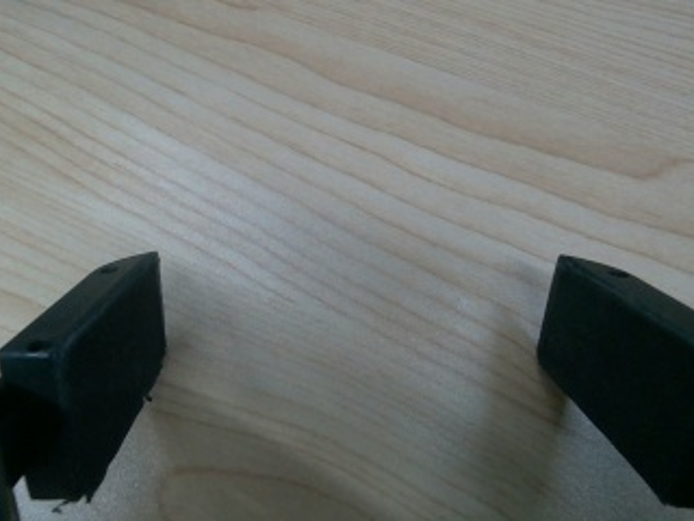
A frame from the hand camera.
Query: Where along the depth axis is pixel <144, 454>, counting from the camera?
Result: 9.0 centimetres
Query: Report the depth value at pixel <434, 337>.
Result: 10.6 centimetres
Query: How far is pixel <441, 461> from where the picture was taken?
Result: 9.5 centimetres
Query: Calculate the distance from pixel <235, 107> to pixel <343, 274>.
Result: 6.1 centimetres
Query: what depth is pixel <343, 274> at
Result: 11.2 centimetres
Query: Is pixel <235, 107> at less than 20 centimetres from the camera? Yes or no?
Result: yes
